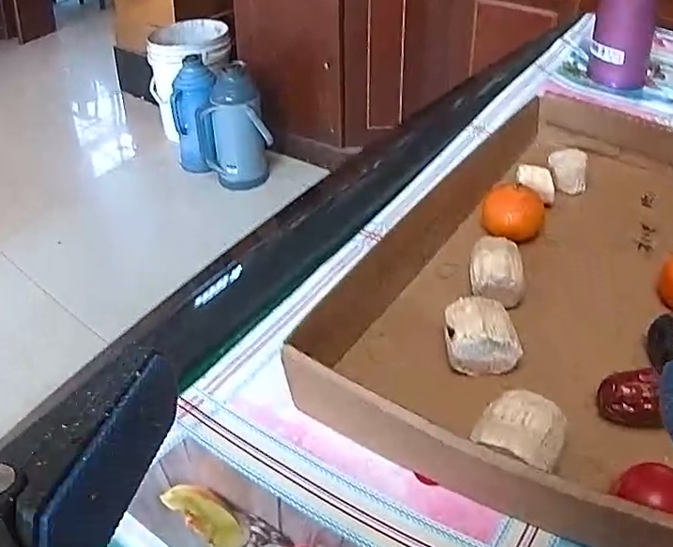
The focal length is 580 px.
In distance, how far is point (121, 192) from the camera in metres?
1.767

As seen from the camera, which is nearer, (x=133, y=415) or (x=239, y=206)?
(x=133, y=415)

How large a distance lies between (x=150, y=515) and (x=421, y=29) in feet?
5.064

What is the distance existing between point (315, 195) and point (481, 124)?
0.497 feet

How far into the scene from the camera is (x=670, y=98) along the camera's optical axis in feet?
1.581

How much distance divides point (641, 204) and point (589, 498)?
0.809 feet

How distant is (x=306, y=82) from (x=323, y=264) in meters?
1.447

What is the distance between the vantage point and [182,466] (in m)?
0.218

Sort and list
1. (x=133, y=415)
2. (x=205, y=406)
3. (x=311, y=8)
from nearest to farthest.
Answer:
(x=133, y=415) → (x=205, y=406) → (x=311, y=8)

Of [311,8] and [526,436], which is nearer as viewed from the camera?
[526,436]

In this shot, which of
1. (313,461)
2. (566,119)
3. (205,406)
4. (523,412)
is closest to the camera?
(523,412)

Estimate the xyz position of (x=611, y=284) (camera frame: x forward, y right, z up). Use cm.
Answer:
(28.6, 14.7, -0.9)

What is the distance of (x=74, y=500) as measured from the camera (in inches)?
2.85

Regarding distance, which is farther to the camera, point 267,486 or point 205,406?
point 205,406

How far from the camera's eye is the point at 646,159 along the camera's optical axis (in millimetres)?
372

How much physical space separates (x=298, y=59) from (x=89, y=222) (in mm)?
806

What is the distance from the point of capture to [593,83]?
0.505 m

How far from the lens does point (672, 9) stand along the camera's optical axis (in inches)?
42.04

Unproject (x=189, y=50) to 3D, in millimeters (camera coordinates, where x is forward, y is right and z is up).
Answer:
(1703, -488, 690)

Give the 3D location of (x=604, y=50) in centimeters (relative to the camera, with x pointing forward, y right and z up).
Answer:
(48.4, 25.8, 21.3)

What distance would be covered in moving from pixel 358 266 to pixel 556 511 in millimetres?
136

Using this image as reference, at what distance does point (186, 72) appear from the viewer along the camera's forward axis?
5.329ft

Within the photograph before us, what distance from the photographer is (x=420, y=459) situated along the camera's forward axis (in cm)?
20.6
